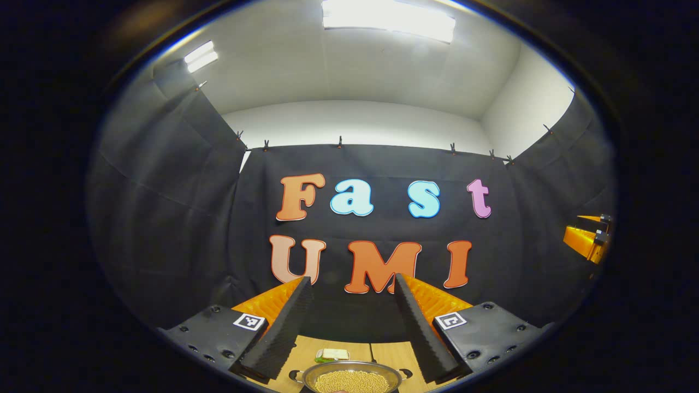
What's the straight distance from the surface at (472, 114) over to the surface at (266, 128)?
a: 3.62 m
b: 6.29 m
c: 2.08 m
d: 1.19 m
a
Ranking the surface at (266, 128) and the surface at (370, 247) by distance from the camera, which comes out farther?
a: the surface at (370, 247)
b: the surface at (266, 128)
b
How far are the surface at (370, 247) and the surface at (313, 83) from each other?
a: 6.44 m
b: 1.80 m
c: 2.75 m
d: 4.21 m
c
